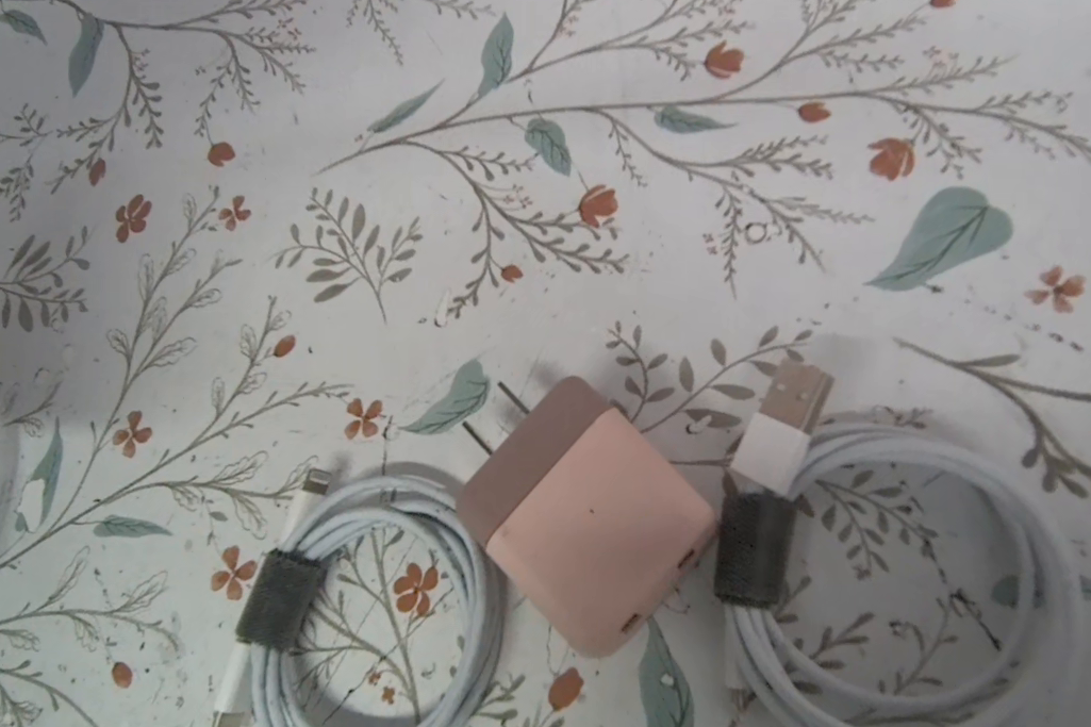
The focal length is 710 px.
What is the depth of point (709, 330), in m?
0.18
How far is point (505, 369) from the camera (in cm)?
19.9
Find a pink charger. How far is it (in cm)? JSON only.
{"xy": [581, 512], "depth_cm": 15.7}
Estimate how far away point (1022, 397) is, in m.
0.16
